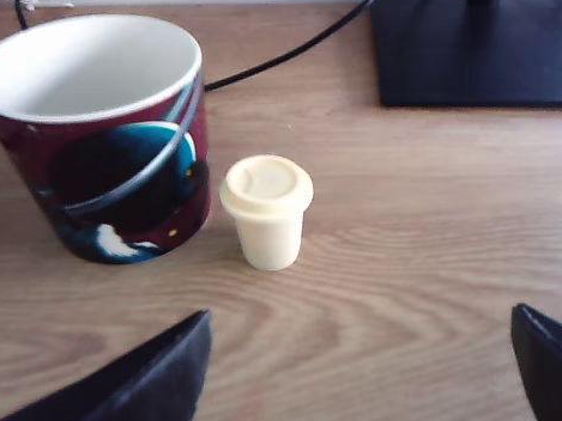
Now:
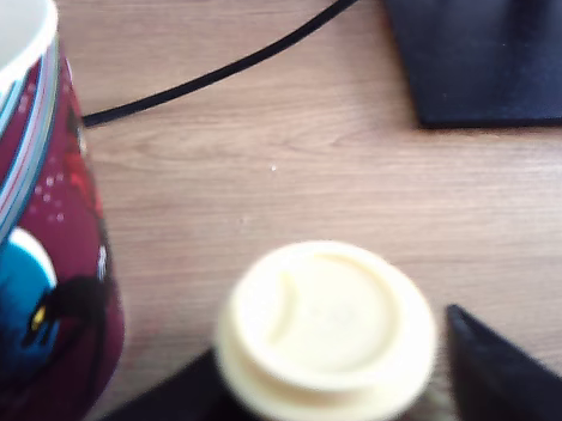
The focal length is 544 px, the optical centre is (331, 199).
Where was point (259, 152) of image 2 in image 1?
[281, 117]
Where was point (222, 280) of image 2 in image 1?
hidden
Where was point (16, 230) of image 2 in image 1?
[186, 133]
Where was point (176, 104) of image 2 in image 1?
[230, 87]
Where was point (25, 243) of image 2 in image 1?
[188, 139]
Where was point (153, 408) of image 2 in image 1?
on the gripper
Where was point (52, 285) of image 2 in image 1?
[194, 160]
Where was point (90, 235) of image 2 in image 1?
[205, 143]
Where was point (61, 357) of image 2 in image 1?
[192, 195]
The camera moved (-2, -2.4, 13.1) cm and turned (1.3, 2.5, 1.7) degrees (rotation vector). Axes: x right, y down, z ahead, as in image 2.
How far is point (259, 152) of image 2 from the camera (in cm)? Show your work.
In image 1: (281, 117)
Lens distortion: small
Corrected for the turn = (281, 117) rotated by (-1.3, -2.5, -1.7) degrees = (255, 131)
Parallax in y = 131 - 152 = -21 px
Pixels from centre = 131 - 199 = -68 px
Depth = (focal length · move down - pixels from centre · move ahead) / parallax = (544 · (-2.4) - (-68) · 13.1) / (-21) = (-1305.6 - (-890.8)) / (-21) = -414.8 / (-21) = 19.8 cm
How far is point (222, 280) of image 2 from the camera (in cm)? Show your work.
In image 1: hidden, so can't triangulate
Depth ≈ 15.3 cm
